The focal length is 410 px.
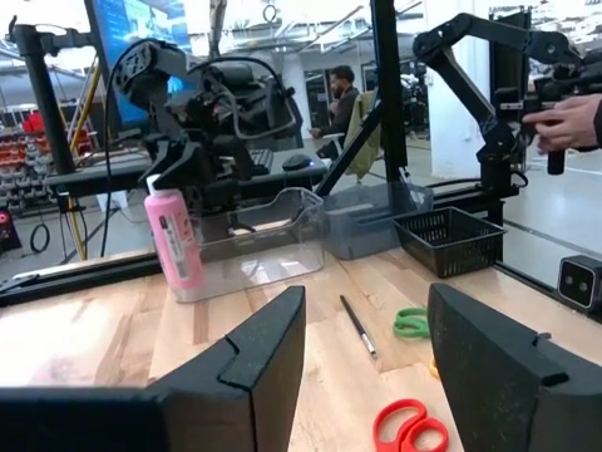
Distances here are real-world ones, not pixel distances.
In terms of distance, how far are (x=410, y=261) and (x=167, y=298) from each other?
370mm

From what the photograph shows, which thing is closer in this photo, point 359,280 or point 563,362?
point 563,362

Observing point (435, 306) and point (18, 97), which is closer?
point (435, 306)

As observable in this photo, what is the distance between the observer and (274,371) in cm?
7.3

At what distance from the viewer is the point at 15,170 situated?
4159mm

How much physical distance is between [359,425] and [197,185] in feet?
1.238

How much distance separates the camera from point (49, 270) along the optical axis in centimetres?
77.9

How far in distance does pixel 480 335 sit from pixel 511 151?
2.872ft

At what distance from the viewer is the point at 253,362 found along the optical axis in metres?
0.067

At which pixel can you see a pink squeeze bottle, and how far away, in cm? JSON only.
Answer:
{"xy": [172, 245], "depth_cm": 56.2}

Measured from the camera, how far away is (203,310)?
1.839ft

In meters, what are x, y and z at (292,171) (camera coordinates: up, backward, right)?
(0.161, -1.207, -0.022)

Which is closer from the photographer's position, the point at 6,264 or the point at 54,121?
the point at 54,121

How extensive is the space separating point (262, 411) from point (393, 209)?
2.495 ft

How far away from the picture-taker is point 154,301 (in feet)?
2.016

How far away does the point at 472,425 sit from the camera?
0.077m

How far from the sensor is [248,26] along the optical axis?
3992 millimetres

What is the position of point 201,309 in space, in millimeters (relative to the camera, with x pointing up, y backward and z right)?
(-114, -566, -135)
